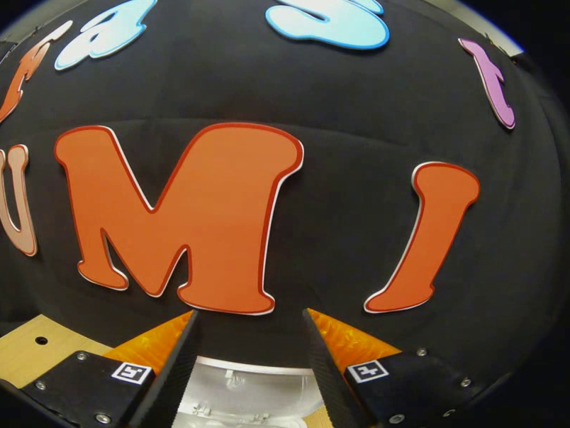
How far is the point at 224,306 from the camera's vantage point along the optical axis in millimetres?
289

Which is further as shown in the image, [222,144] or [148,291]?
[148,291]

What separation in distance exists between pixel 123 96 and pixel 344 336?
1.125 feet

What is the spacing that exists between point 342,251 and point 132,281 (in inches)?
11.98

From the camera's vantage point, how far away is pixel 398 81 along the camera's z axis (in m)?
0.23

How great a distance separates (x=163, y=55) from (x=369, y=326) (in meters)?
0.57

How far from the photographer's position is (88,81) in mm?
169

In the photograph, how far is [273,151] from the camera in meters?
0.23

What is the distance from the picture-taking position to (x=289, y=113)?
0.23m

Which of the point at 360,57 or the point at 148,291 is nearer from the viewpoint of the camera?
the point at 360,57

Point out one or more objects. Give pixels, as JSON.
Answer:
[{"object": "lid", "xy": [247, 397]}]

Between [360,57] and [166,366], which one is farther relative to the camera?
[360,57]

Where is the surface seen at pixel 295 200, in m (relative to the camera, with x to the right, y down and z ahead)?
(0.012, -0.017, 0.254)

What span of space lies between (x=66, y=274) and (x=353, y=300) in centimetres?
51.7

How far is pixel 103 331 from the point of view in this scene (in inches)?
12.15

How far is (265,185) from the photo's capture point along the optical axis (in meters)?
0.24

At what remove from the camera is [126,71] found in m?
0.18

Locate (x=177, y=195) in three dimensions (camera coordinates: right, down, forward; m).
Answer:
(-0.119, -0.024, 0.232)
